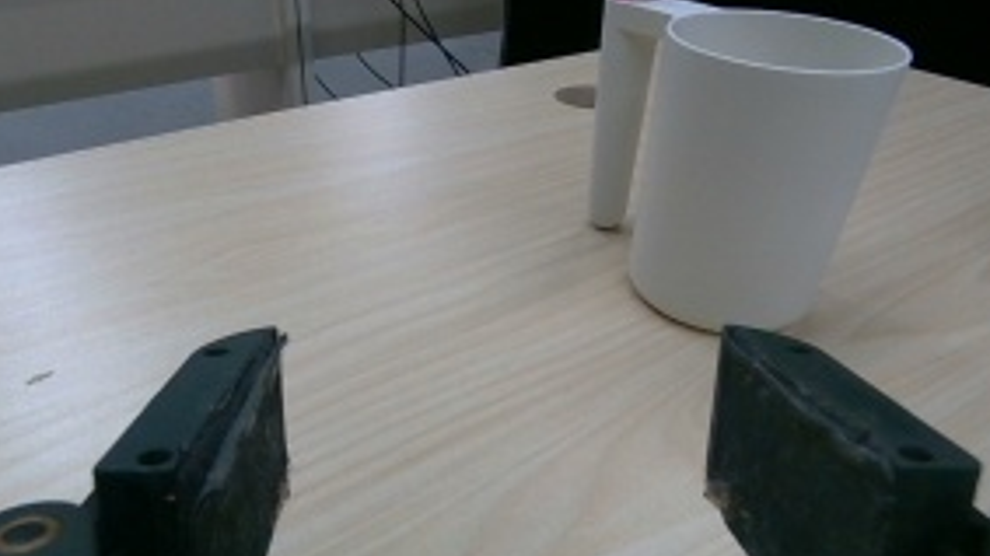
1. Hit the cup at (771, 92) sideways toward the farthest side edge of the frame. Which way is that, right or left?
left
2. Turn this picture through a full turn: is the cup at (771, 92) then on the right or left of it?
right
